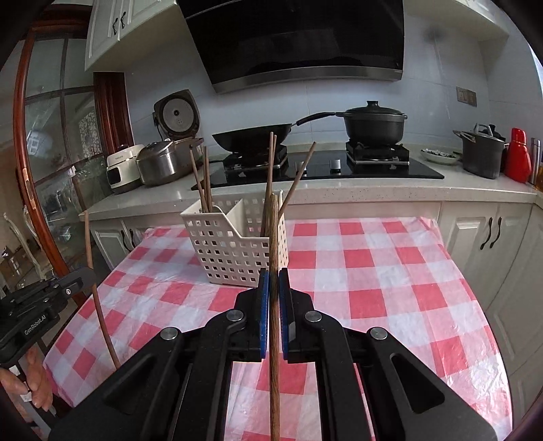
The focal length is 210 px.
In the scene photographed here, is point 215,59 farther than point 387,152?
Yes

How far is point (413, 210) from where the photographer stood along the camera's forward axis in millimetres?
469

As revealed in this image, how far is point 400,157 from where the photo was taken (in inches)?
23.48

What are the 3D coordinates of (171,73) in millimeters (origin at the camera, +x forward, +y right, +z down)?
(888, -598, -888)

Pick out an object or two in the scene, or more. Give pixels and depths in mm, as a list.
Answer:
- white perforated utensil basket [234, 247]: 311 mm

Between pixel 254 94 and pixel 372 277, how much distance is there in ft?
3.240

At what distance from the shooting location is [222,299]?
13.15 inches

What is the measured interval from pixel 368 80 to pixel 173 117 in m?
1.021

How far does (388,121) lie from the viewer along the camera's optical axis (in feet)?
1.763

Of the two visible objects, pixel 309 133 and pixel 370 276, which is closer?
pixel 370 276

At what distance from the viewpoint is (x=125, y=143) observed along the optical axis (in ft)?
3.601

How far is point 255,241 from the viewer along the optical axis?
296 millimetres

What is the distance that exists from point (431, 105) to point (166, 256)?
134.8 cm

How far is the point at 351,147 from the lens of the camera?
68.4cm

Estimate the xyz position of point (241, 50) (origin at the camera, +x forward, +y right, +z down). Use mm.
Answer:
(659, -134, -743)

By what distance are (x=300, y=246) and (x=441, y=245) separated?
0.326m

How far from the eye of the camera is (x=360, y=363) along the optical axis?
0.203 ft

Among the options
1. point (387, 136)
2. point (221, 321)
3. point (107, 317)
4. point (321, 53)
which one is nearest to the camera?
point (221, 321)
